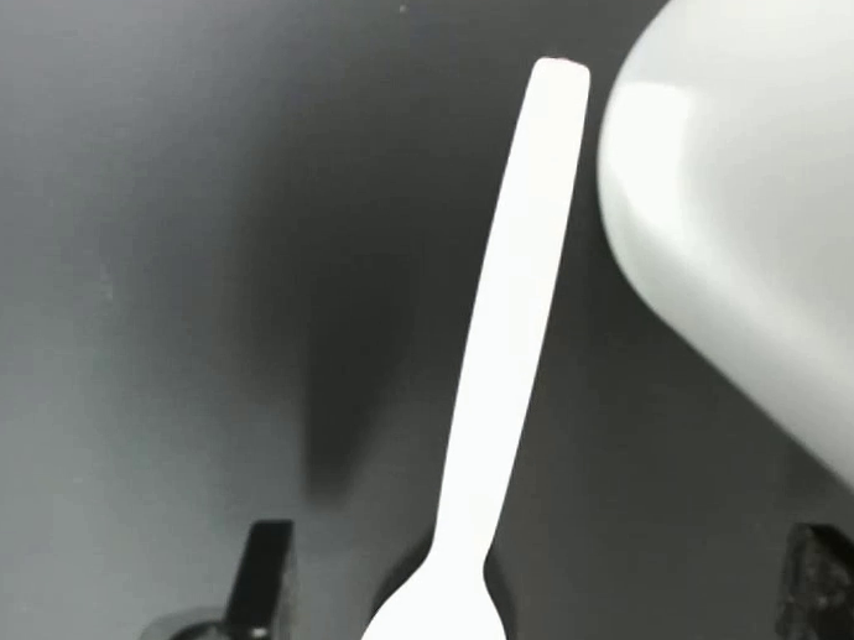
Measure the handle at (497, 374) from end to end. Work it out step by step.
Real size ≈ 9.3 cm
Edge pixels: (460, 559), (562, 59)
Apparent size = √((562 − 460)² + (559 − 59)²) = 510 px
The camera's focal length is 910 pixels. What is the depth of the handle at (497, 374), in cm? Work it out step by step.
Depth = focal length × real size ÷ apparent size = 910 × 9.3 ÷ 510 = 16.6 cm
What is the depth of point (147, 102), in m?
0.16
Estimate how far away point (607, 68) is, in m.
0.16
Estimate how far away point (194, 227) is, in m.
0.16
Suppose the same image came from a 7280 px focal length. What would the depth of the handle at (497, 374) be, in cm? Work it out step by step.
Depth = focal length × real size ÷ apparent size = 7280 × 9.3 ÷ 510 = 132.8 cm
